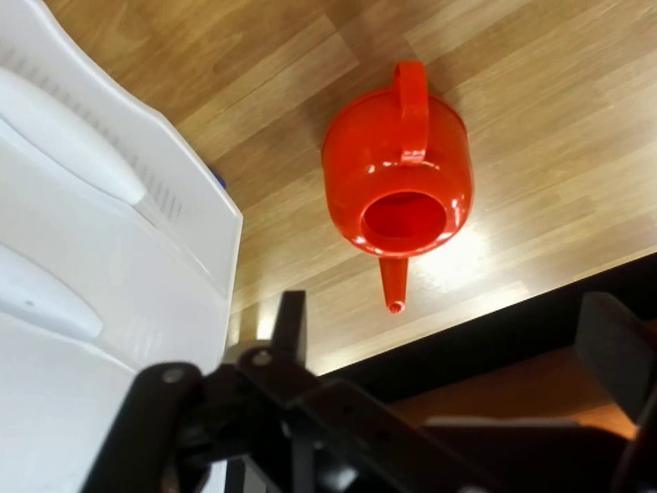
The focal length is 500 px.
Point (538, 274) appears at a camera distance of 53 centimeters.
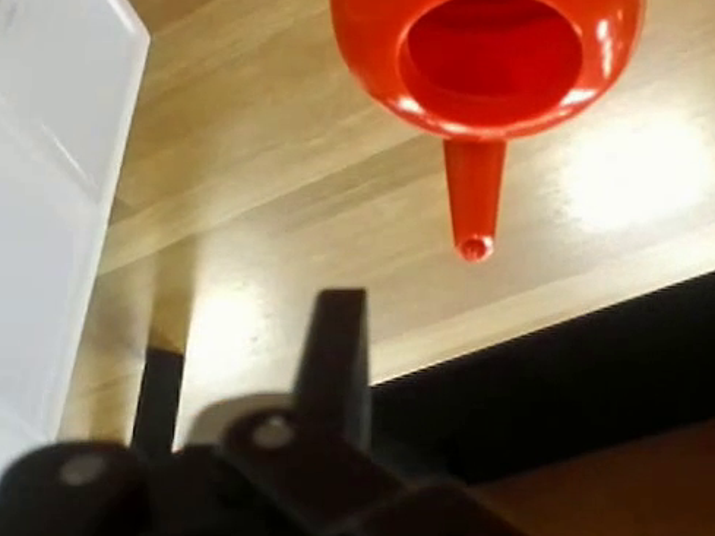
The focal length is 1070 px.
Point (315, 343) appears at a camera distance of 14 centimeters.
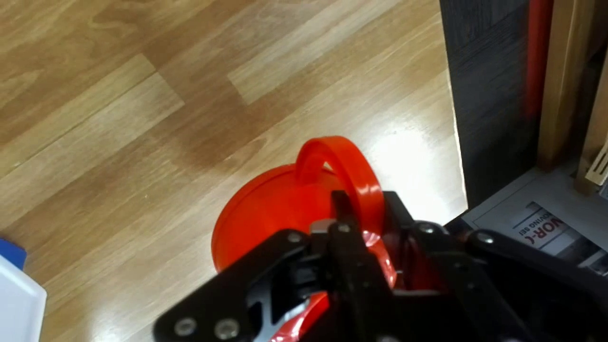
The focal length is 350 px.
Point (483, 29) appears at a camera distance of 134 centimeters.
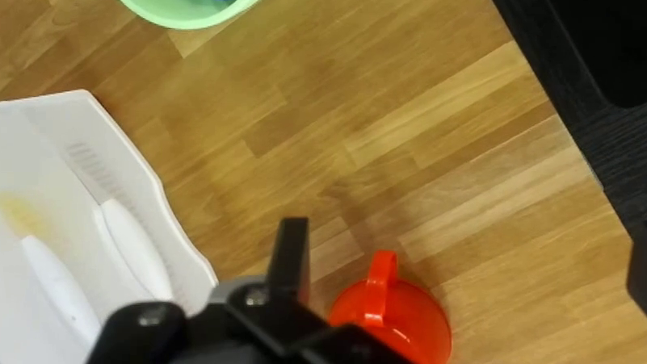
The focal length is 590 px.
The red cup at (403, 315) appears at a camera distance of 47 centimeters.
